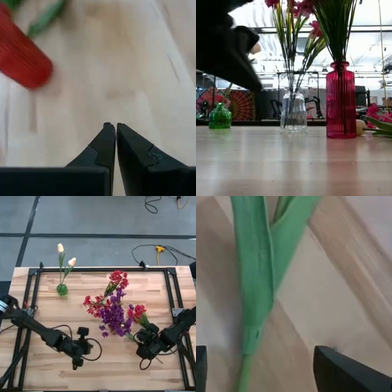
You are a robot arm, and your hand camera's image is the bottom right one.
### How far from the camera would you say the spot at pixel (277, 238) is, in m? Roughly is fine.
0.13 metres

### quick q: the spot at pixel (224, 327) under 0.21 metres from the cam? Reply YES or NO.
YES

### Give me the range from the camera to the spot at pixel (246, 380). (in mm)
119 millimetres

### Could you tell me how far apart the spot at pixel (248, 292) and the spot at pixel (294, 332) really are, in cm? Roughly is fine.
3 centimetres

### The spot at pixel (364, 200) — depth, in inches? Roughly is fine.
6 inches

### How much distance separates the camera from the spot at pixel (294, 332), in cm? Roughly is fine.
13 centimetres

